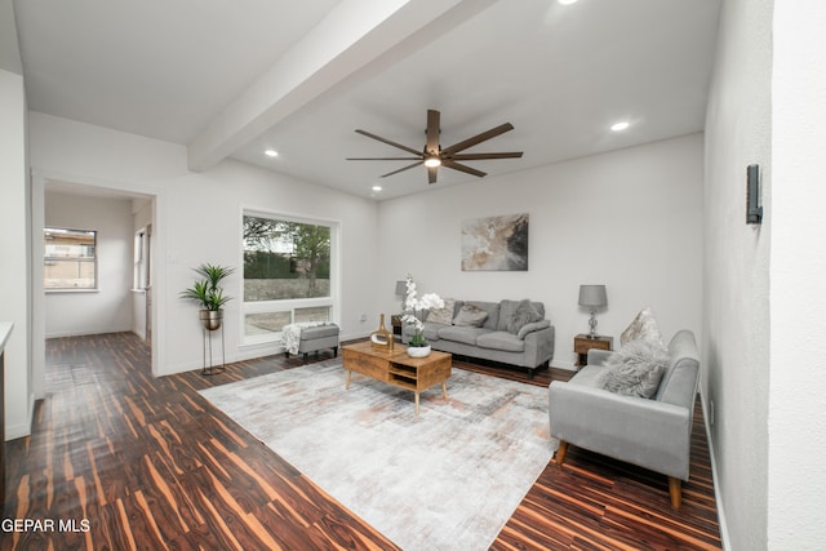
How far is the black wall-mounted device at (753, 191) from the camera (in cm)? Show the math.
Edge pixels: (754, 164), (754, 225)
Actual size: about 18.6 cm
Size in the image = 225 - 164 = 61 px
Focal length: about 330 px
Distance = focal length * actual size / size in the image = 330 * 18.6 / 61 = 100.6 cm
